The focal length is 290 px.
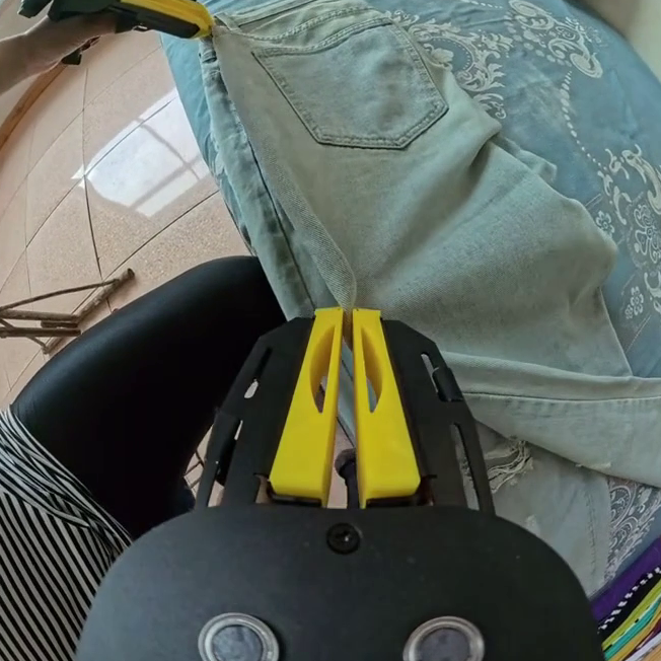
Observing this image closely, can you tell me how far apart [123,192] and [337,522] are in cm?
163.0

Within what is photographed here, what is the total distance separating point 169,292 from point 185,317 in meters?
0.045

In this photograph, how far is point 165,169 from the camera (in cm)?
107.8

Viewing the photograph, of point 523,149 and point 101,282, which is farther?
point 101,282

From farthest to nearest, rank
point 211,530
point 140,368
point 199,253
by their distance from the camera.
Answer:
point 199,253, point 140,368, point 211,530

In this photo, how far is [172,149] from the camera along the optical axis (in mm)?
1078

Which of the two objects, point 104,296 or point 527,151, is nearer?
point 527,151

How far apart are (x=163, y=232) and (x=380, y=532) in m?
1.336

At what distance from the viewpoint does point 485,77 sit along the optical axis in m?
0.308

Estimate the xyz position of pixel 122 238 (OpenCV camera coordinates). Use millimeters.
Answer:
(-974, -413, 1093)

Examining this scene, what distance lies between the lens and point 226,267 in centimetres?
35.5

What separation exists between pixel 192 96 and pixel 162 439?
57.7 cm

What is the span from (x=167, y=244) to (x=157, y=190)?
29.3cm

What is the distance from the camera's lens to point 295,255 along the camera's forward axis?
338 millimetres

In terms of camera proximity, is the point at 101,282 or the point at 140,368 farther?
the point at 101,282

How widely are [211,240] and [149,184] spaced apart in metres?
0.500

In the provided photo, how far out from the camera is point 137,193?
42.95 inches

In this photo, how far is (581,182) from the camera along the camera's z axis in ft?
0.969

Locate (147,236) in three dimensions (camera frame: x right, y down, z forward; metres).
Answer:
(-0.811, -0.403, 1.081)

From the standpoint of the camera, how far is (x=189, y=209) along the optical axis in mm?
1060

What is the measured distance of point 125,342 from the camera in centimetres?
27.4

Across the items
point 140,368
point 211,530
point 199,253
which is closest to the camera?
point 211,530

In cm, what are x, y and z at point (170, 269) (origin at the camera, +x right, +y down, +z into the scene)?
(-66.3, -24.7, 107.0)
